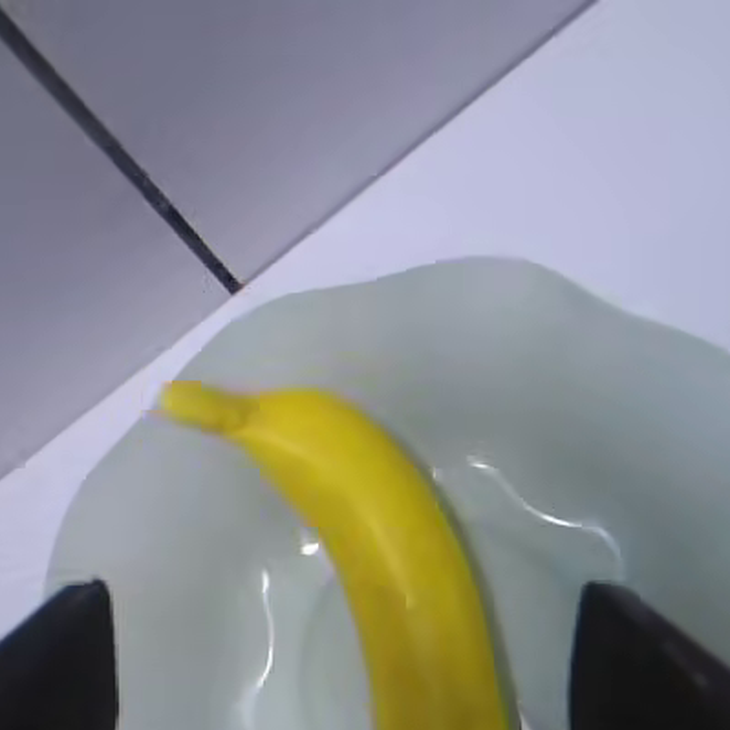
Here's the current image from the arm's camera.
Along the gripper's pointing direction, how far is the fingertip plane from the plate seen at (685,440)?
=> 10.8 cm
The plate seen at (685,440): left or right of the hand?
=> right
